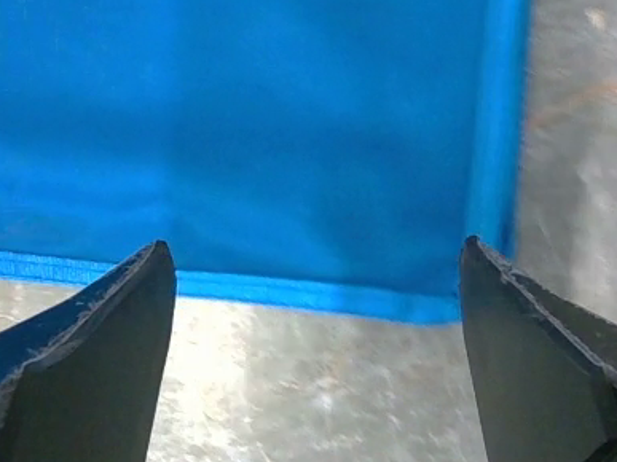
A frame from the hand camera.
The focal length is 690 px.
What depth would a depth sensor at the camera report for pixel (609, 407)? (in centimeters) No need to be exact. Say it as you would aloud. Seven centimetres
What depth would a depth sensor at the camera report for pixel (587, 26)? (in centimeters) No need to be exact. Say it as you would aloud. Eighteen centimetres
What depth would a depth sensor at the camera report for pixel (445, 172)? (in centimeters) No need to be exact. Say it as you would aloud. Twenty centimetres
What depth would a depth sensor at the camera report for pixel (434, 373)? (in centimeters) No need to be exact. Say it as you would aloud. Twenty-one centimetres
